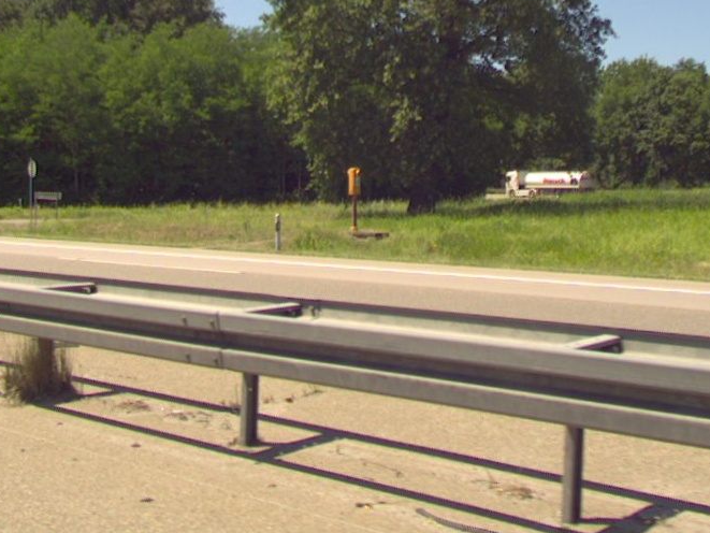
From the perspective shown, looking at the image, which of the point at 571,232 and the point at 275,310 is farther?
the point at 571,232

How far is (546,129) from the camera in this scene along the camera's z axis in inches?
1878

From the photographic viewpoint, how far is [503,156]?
50.4 m

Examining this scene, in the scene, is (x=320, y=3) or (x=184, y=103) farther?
(x=184, y=103)

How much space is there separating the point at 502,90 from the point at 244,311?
113 ft

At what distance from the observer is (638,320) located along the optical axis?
13616 mm

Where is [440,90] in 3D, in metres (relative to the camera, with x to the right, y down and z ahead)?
(3.34, -6.61, 41.11)

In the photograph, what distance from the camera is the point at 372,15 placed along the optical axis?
45.3m

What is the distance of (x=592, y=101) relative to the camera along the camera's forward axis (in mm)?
43146

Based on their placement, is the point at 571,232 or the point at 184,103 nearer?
the point at 571,232

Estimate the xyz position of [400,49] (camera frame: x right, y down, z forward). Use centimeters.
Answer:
(175, -805, 4039)

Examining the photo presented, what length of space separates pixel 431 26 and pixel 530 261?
17521mm

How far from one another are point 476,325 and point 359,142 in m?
30.3

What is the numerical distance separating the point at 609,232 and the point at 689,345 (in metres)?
21.4

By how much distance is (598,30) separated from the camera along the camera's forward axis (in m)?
46.6

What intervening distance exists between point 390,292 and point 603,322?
15.2 ft

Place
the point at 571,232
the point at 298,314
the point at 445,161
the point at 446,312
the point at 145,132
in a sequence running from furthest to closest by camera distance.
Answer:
the point at 145,132 → the point at 445,161 → the point at 571,232 → the point at 446,312 → the point at 298,314

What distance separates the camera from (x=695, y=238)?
3007 centimetres

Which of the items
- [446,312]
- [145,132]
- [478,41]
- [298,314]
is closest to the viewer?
[298,314]

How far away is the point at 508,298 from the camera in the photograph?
16.7m

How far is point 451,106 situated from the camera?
40.5 metres

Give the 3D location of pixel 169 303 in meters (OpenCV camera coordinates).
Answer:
(-2.44, 0.46, 14.14)

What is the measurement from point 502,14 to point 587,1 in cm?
1030
